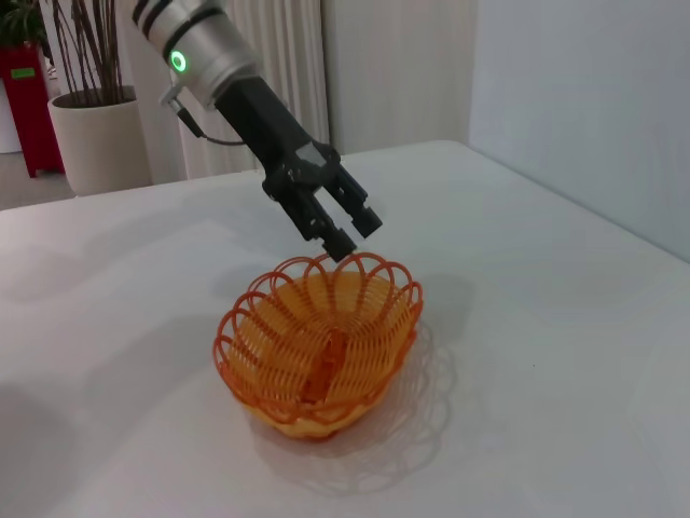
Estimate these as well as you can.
<question>Depth check: which is nearer the camera, the potted plant near <102, 130> or the spot at pixel <153, 395>?</question>
<answer>The spot at pixel <153, 395>.</answer>
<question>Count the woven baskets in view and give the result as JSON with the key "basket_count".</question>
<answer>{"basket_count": 1}</answer>
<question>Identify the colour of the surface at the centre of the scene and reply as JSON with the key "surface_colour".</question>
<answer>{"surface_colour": "white"}</answer>
<question>Give me the range from the camera to the spot at pixel <525, 235>. Answer in centimeters.</question>
<answer>60.7 cm.</answer>
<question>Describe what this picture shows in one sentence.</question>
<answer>A robot arm with a black two-fingered gripper reaches over an orange woven basket with a looped rim on a white tabletop, with potted plants in the background.</answer>
<question>The spot at pixel <383, 401> and the spot at pixel <111, 60>: which of them is farther from the lens?</question>
<answer>The spot at pixel <111, 60>.</answer>
